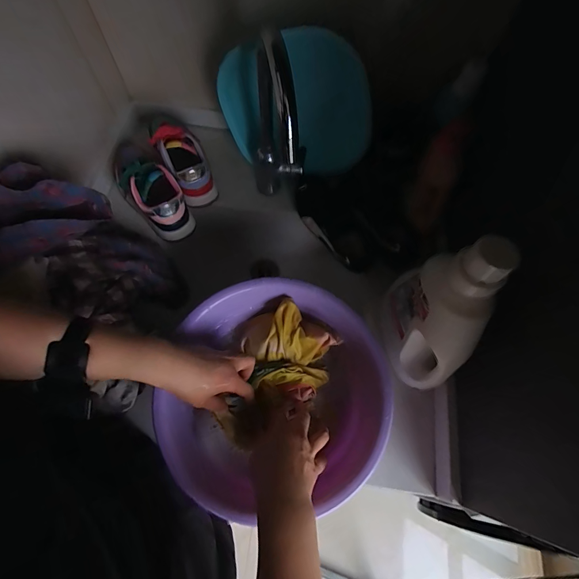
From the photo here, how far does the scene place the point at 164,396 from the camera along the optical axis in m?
0.480

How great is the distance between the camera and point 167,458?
17.51 inches

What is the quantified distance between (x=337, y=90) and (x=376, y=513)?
125.4cm

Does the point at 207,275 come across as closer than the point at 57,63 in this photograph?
No

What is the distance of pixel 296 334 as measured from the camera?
531 mm

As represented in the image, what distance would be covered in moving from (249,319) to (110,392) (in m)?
0.245

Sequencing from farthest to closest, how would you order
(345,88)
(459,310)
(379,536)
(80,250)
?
(379,536), (345,88), (80,250), (459,310)

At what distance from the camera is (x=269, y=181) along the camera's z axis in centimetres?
73.7

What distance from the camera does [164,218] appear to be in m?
0.636

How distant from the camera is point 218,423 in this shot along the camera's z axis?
516 mm

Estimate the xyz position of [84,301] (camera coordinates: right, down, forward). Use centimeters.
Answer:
(-29.3, 1.7, 48.8)

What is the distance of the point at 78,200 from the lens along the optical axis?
0.516 metres

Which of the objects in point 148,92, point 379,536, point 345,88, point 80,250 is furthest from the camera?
point 379,536

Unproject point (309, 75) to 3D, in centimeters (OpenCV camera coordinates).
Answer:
(3.3, -35.0, 55.8)

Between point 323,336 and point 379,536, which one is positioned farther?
point 379,536

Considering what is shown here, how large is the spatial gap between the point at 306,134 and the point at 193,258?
0.356m

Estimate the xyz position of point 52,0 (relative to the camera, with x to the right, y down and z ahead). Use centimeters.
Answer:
(-37.0, -45.1, 53.2)

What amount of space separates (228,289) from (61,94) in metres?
0.491

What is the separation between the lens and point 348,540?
3.723 feet

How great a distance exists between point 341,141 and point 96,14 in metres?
0.465

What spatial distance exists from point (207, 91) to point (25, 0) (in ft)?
1.086

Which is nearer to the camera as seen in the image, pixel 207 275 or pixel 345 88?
pixel 345 88

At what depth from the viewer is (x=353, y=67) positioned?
0.561 meters
